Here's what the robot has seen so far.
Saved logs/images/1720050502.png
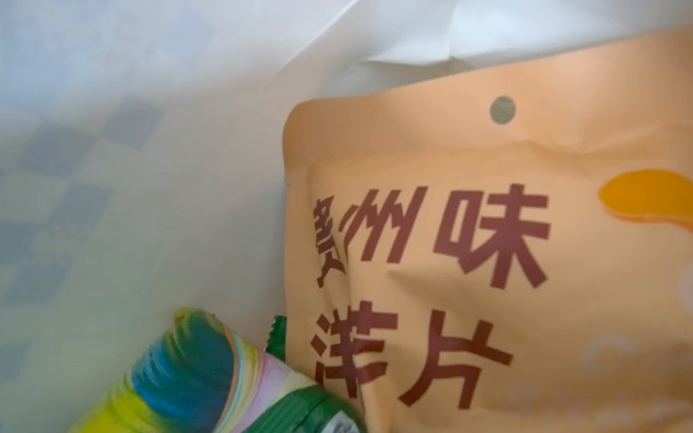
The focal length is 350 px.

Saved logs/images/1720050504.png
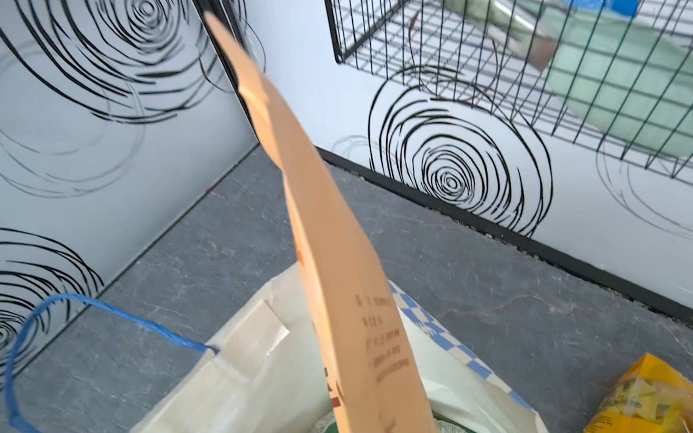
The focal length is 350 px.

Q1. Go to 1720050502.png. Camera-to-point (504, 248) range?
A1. 0.112 meters

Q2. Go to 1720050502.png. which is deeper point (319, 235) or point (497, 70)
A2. point (319, 235)

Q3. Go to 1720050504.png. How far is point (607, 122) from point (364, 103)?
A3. 0.449 meters

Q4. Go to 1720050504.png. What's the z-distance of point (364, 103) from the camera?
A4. 0.601 meters

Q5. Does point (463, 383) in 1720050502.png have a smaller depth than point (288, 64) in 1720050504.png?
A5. yes

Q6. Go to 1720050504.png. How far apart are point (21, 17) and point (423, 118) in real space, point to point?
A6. 0.513 meters

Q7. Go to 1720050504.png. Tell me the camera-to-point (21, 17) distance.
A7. 0.492 meters

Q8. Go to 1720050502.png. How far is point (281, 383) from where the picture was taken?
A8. 0.107 meters

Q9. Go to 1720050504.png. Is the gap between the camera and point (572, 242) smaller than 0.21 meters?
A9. no

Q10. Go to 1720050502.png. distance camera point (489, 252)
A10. 0.113 meters

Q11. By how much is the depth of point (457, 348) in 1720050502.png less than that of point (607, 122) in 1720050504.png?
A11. 0.074 meters

